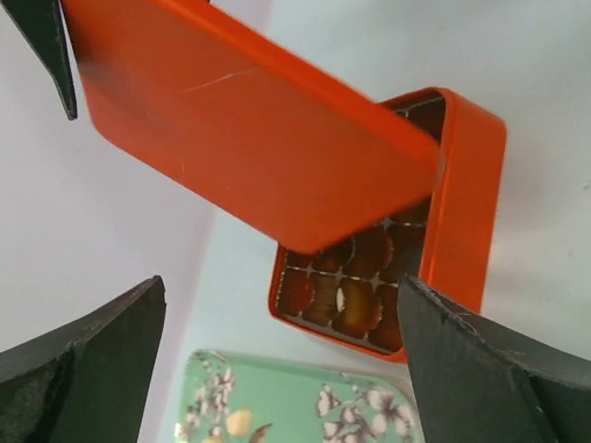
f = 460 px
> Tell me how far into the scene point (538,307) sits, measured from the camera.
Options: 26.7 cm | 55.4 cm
26.7 cm
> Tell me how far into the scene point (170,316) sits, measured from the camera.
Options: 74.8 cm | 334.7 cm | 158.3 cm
74.8 cm
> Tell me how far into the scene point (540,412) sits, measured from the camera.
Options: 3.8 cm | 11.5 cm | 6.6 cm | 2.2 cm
6.6 cm
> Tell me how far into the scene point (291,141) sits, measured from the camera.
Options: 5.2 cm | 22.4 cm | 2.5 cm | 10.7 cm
22.4 cm
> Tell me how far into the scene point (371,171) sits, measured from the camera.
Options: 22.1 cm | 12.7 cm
22.1 cm
